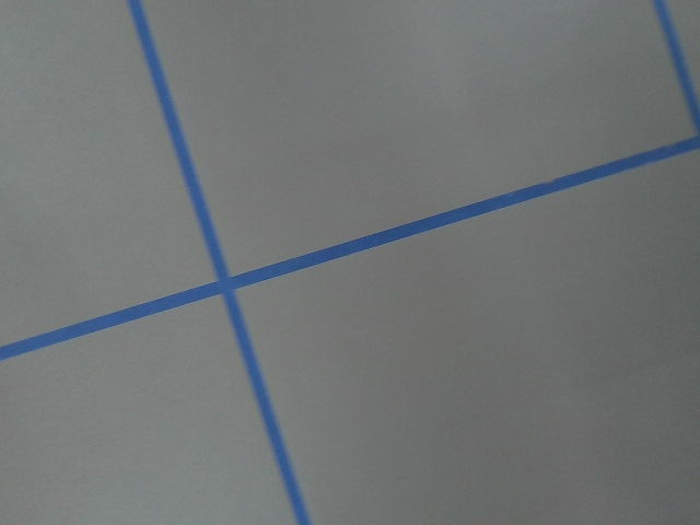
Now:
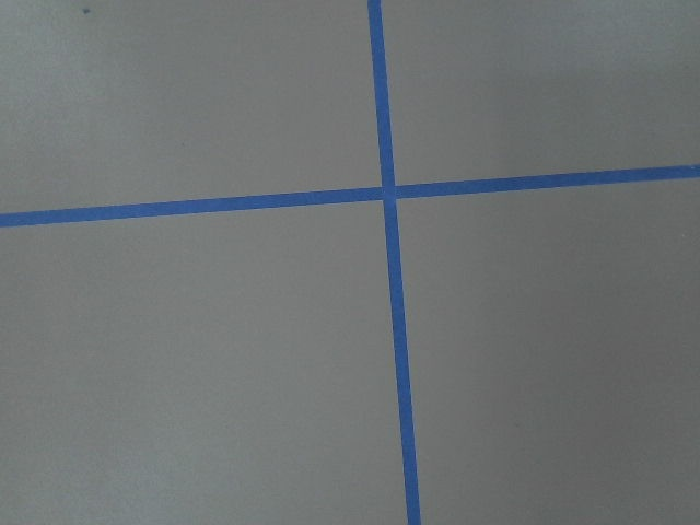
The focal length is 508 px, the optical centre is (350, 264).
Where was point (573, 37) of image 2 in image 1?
[318, 116]
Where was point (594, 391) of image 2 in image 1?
[409, 442]
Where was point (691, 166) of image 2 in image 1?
[456, 211]
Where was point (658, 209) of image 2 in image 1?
[433, 258]
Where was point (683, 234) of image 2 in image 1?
[461, 277]
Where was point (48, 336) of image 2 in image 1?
out of view
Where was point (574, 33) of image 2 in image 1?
[318, 112]
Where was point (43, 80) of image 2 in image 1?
out of view
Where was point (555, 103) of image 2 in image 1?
[313, 181]
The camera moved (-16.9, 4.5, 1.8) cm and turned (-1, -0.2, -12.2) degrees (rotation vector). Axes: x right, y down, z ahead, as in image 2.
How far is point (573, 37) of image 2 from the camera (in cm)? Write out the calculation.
Match in image 1: (318, 116)
Lens distortion: small
Corrected for the turn = (318, 116) rotated by (1, 0.2, 12.2) degrees = (353, 103)
Shift in x = 353 - 573 = -220 px
Pixels from centre = 353 - 350 = 3 px
Depth = (focal length · move right - pixels from centre · move ahead) / shift = (508 · (-16.9) - 3 · 1.8) / (-220) = (-8585.2 - 5.4) / (-220) = -8590.6 / (-220) = 39.0 cm
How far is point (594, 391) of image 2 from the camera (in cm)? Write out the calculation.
Match in image 1: (409, 442)
Lens distortion: small
Corrected for the turn = (409, 442) rotated by (1, 0.2, 12.2) degrees = (373, 441)
Shift in x = 373 - 594 = -221 px
Pixels from centre = 373 - 350 = 23 px
Depth = (focal length · move right - pixels from centre · move ahead) / shift = (508 · (-16.9) - 23 · 1.8) / (-221) = (-8585.2 - 41.4) / (-221) = -8626.6 / (-221) = 39.0 cm
